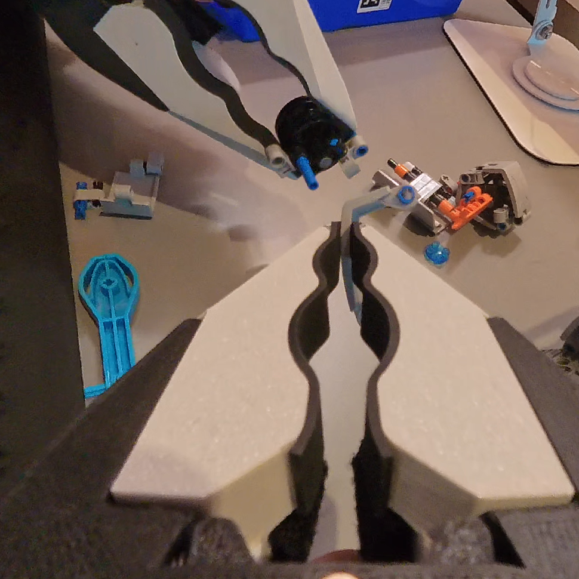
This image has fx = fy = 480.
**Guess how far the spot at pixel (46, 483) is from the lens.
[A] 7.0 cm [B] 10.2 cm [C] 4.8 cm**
A

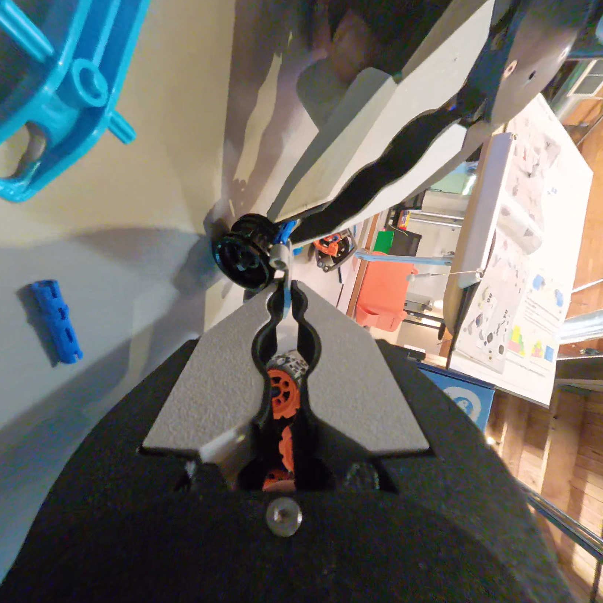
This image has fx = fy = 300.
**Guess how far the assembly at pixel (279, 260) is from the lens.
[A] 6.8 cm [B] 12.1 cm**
B

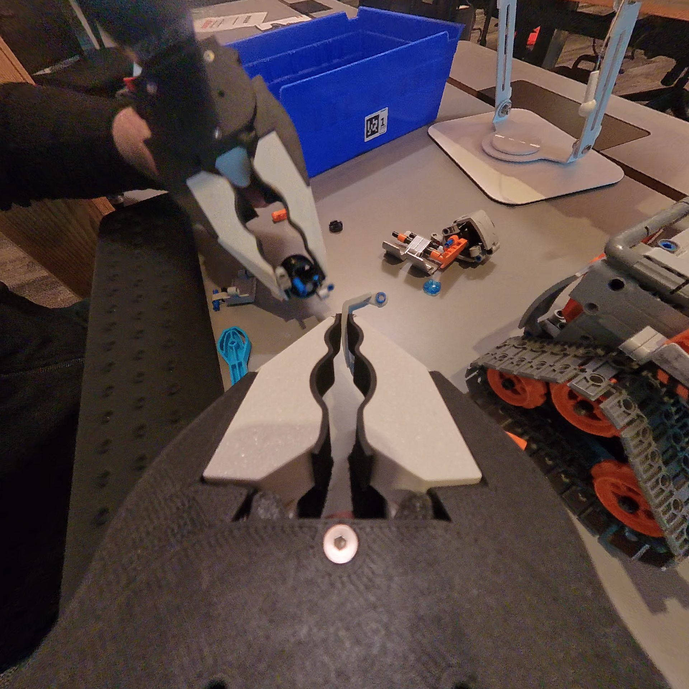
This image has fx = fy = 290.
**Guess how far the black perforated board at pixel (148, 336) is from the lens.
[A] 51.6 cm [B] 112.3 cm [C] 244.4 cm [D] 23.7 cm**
D

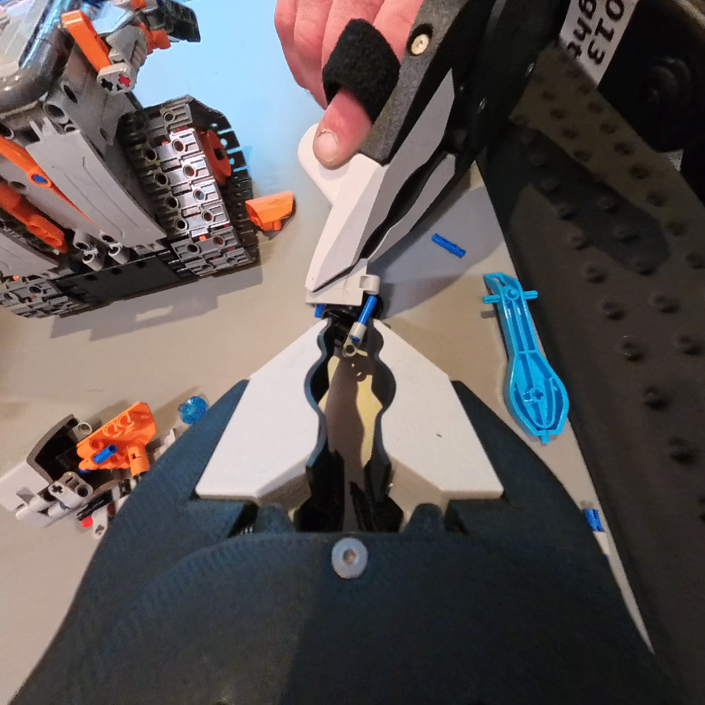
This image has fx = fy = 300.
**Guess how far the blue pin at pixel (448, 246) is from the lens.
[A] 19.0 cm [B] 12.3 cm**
A

